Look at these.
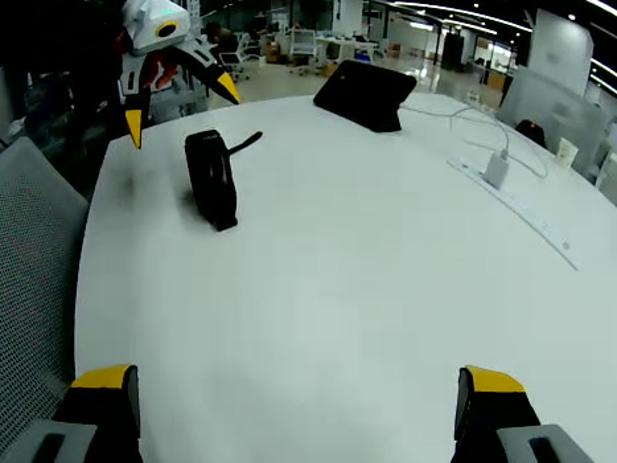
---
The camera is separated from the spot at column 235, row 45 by 353 cm.
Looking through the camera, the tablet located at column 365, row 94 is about 54 cm away.
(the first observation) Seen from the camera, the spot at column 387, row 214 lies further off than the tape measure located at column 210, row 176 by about 4 cm.
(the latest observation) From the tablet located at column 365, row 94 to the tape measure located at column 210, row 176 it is 42 cm.
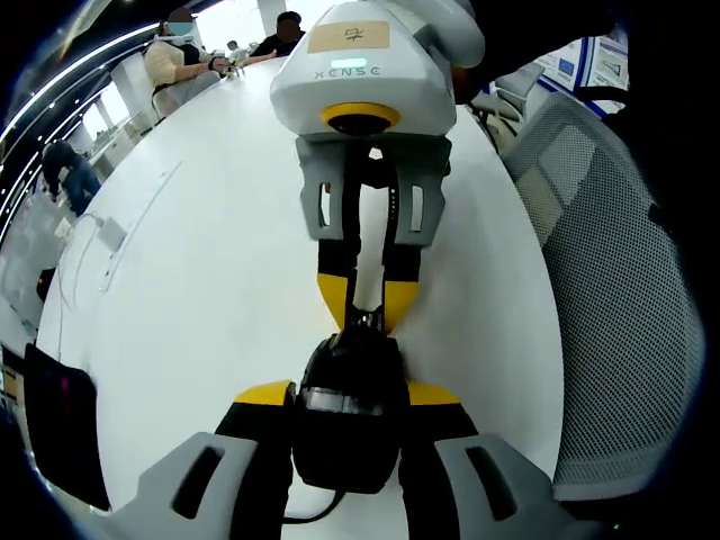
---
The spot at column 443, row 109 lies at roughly 6 cm from the camera.
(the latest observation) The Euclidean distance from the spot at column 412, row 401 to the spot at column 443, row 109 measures 11 cm.
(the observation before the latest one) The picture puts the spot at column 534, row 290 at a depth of 24 cm.
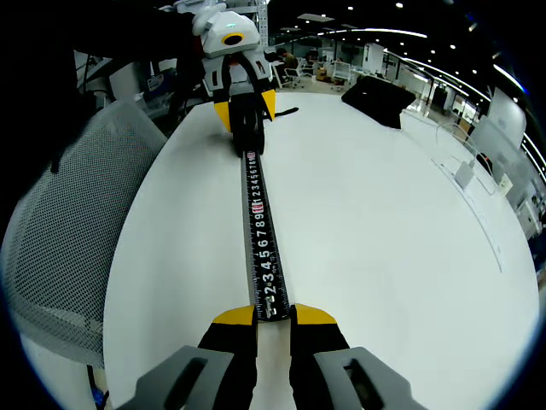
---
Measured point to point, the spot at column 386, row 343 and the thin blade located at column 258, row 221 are 16 cm apart.
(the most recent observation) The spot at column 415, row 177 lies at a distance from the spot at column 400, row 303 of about 21 cm.
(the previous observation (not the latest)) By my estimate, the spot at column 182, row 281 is 21 cm from the camera.
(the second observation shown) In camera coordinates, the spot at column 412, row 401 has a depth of 9 cm.
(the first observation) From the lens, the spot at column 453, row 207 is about 34 cm away.
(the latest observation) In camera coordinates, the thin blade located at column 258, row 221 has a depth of 17 cm.
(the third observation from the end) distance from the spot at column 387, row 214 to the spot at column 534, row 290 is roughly 20 cm
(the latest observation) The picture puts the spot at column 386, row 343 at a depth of 10 cm.
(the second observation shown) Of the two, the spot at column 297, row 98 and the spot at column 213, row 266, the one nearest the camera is the spot at column 297, row 98.
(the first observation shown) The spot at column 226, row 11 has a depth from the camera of 419 cm.
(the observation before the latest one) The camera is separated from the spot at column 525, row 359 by 15 cm.
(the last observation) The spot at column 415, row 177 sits 23 cm from the camera.
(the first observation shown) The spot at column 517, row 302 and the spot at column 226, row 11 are 629 cm apart.
